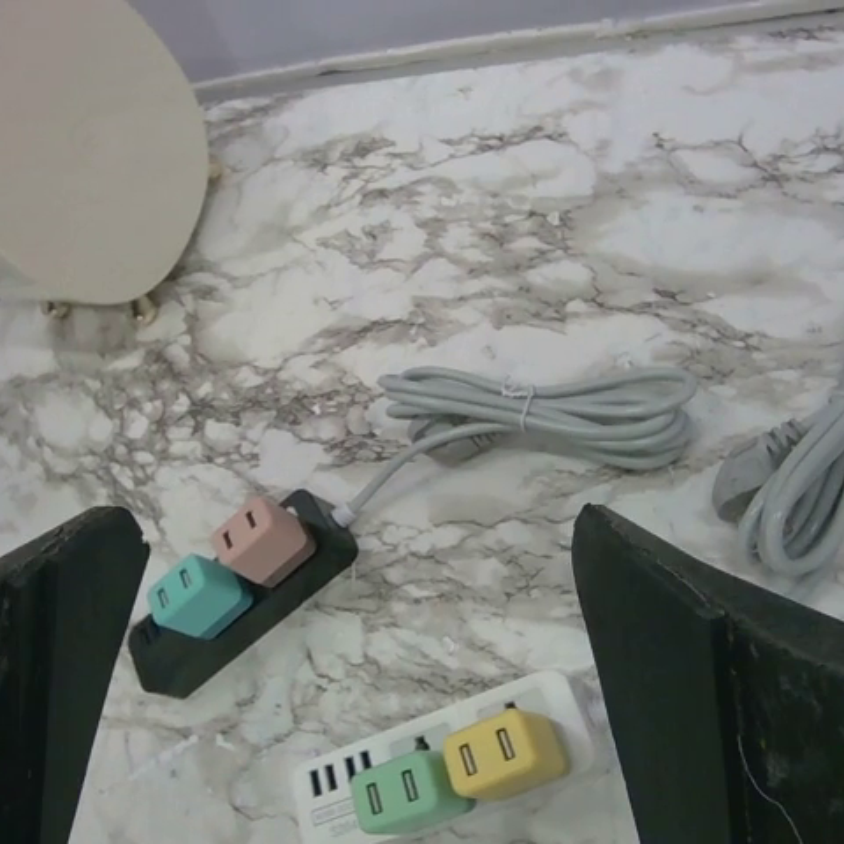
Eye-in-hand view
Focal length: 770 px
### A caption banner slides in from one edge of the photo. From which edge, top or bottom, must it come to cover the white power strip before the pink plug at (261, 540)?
Bottom

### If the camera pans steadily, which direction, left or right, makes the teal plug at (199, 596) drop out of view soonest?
Right

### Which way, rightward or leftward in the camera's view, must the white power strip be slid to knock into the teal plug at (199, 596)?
Leftward

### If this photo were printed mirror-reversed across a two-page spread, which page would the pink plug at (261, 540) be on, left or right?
Right

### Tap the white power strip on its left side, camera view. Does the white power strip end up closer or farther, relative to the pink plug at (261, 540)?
Farther

